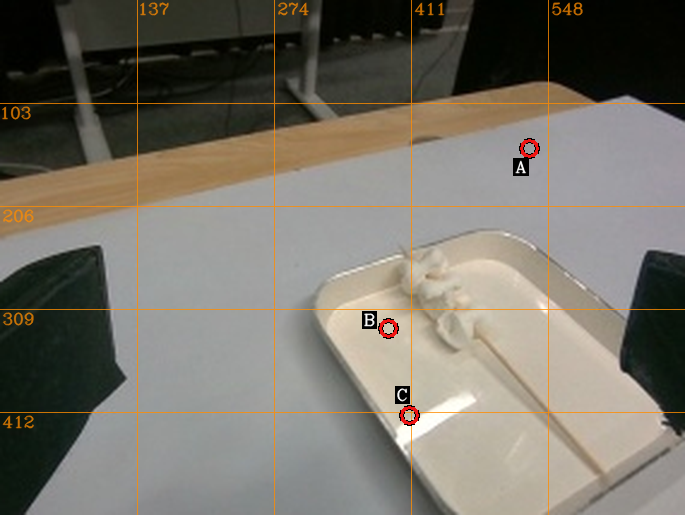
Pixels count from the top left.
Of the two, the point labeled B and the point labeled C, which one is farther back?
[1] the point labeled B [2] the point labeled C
[1] the point labeled B

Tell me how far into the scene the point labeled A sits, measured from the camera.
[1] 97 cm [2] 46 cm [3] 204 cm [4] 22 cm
[2] 46 cm

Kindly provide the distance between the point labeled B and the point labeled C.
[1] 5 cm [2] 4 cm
[1] 5 cm

